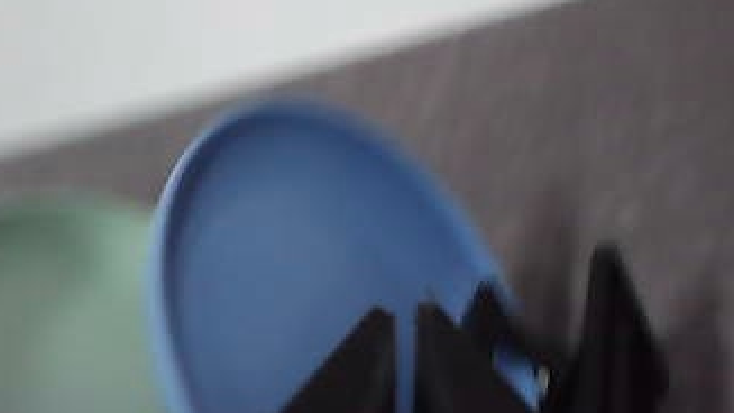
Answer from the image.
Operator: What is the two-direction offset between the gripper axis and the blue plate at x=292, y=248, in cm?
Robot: Left: 4.2 centimetres, then down: 12.5 centimetres
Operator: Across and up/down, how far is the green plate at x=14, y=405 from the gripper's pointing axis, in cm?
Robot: Left: 16.6 centimetres, then down: 20.9 centimetres
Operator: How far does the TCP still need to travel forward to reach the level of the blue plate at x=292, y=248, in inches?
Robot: About 9.5 inches
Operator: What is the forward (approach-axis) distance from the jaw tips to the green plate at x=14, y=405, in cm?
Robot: About 25.5 centimetres
